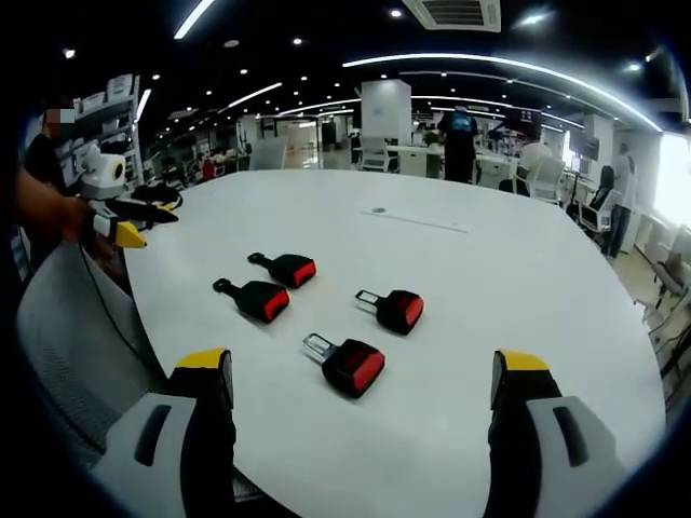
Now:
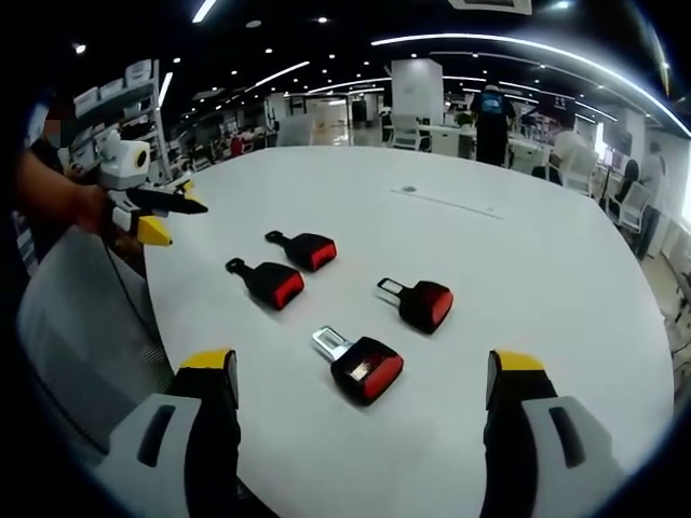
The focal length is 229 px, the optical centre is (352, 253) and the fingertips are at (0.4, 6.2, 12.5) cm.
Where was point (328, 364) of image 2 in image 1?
[318, 365]
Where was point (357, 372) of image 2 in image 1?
[346, 369]
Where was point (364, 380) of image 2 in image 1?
[352, 374]
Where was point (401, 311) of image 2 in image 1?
[378, 317]
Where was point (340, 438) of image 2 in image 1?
[335, 429]
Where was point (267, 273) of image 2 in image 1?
[254, 290]
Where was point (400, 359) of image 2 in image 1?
[381, 356]
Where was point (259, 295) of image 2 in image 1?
[248, 310]
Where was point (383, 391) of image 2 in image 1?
[370, 384]
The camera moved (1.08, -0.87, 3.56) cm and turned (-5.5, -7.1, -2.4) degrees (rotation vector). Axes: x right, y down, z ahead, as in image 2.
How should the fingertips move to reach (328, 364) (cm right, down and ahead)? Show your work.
Same point in image 1: (318, 365)
Lens distortion: too large to triangulate
Depth ≈ 21.2 cm
Right of the camera ≈ -2.4 cm
Down from the camera ≈ 11.3 cm
Offset = (right, down, depth) − fingertips = (-2.4, 11.3, 21.2) − (0.4, 6.2, 12.5) = (-2.8, 5.1, 8.7) cm
Between the fingers? no
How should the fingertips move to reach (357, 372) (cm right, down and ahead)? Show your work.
Same point in image 1: (346, 369)
Lens distortion: small
Corrected for the turn = (346, 369) rotated by (5.5, 7.1, 2.4) degrees = (370, 343)
Shift in y = 343 − 372 = -29 px
Pixels from centre = 343 − 253 = 90 px
Depth = (focal length × move down − pixels from centre × move ahead) / shift = (229 × (-0.87) − 90 × 3.56) / (-29) = (-199.23 − 320.4) / (-29) = -519.63 / (-29) = 17.9 cm
Right of the camera ≈ 0.4 cm
Down from the camera ≈ 10.4 cm
Offset = (right, down, depth) − fingertips = (0.4, 10.4, 17.9) − (0.4, 6.2, 12.5) = (0.0, 4.2, 5.4) cm
Between the fingers? no
